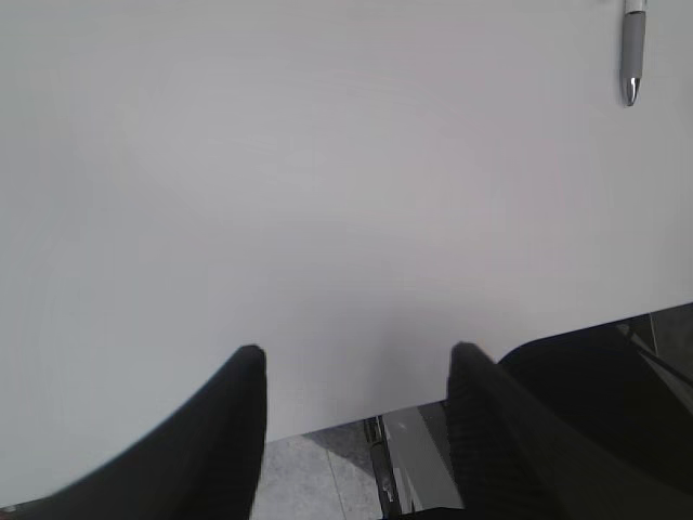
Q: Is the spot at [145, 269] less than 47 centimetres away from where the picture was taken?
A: Yep
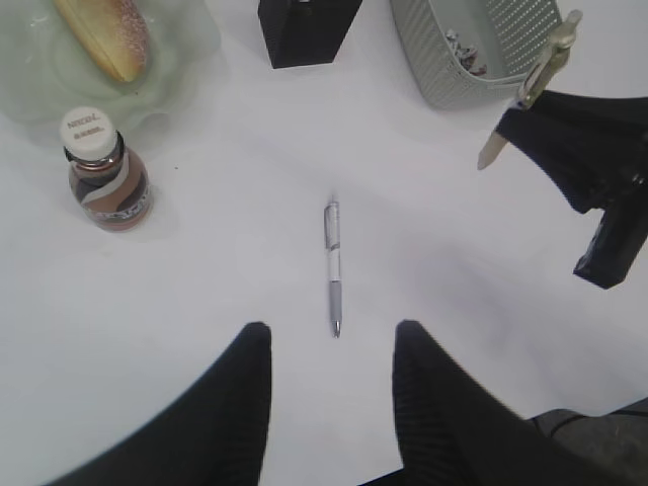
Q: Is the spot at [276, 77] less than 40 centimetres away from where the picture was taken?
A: Nope
